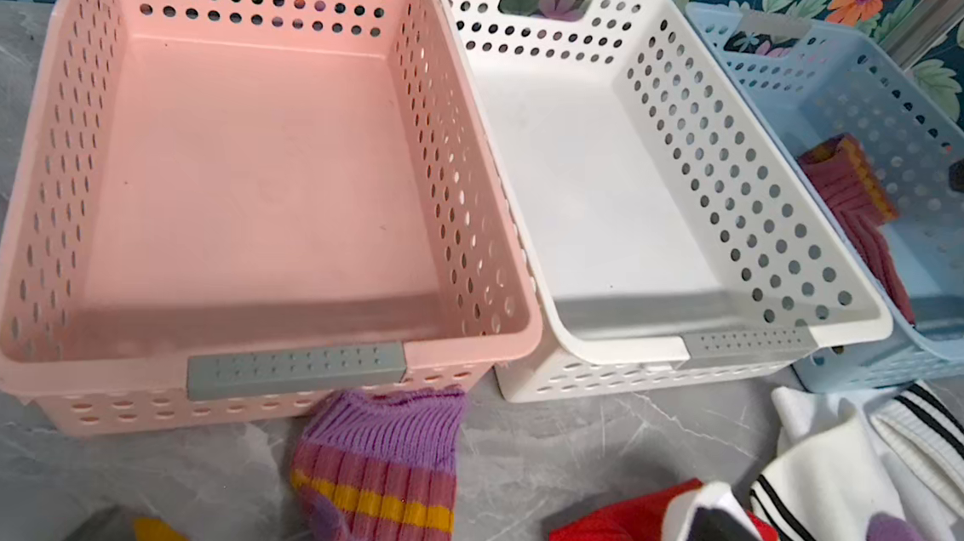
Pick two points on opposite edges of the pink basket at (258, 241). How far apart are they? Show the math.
True size ≈ 21.3 cm
Edge pixels: (20, 158), (513, 229)
Apparent size = √((513 − 20)² + (229 − 158)²) = 498 px
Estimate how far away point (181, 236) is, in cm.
31.9
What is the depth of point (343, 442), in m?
0.273
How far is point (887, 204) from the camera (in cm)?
48.6
